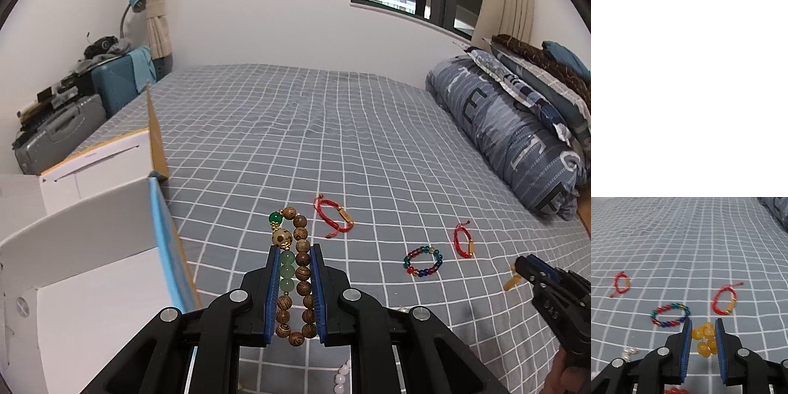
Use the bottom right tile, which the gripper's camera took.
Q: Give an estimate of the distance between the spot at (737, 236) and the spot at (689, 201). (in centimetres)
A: About 48.0 cm.
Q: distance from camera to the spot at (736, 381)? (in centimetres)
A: About 6.2 cm.
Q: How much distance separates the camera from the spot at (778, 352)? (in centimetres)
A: About 21.8 cm.
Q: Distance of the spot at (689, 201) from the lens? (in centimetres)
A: About 79.3 cm.
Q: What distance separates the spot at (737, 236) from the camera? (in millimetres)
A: About 529 mm.
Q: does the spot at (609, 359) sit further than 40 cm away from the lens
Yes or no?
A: No.
